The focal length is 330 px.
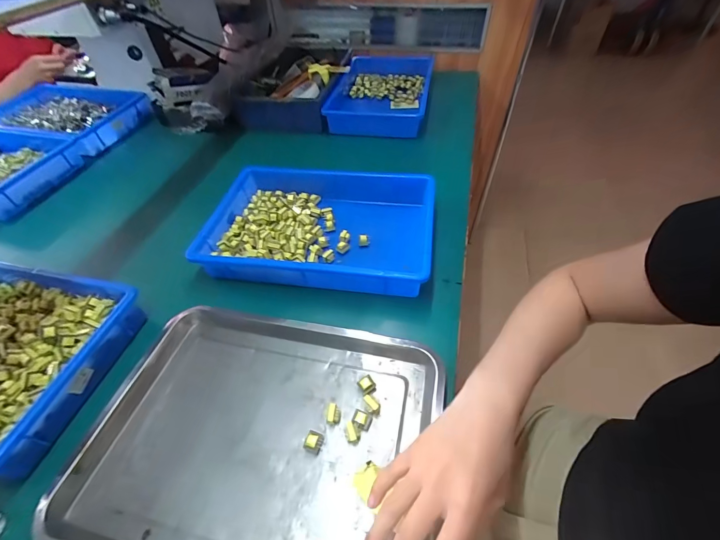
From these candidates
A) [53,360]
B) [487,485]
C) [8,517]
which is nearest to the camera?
[487,485]

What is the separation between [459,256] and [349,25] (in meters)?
0.864

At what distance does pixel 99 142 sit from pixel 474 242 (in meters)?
1.407

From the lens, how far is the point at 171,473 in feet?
1.192

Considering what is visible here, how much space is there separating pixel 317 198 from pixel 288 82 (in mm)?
411

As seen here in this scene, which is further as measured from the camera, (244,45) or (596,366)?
(244,45)

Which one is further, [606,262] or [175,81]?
[175,81]

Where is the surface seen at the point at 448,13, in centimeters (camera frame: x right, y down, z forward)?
(23.7, -68.4, 87.9)

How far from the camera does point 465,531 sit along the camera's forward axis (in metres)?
0.241

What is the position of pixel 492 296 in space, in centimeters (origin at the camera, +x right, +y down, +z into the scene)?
(69.0, 14.0, 171.9)

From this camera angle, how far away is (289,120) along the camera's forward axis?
2.658ft

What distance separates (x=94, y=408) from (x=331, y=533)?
577 millimetres

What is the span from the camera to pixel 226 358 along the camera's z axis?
0.448 meters

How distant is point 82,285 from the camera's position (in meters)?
0.476

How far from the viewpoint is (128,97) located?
90.9 centimetres

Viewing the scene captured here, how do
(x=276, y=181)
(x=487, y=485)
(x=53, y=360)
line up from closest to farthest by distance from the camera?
(x=487, y=485), (x=53, y=360), (x=276, y=181)

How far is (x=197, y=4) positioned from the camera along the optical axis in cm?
98.9

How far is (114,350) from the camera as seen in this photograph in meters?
0.444

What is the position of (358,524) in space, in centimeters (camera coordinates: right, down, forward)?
(-0.1, 25.3, 32.7)

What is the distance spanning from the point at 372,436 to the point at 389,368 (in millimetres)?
82

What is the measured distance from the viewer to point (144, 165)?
900 millimetres

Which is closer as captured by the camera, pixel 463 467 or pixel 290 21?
pixel 463 467

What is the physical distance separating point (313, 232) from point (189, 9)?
0.932 meters
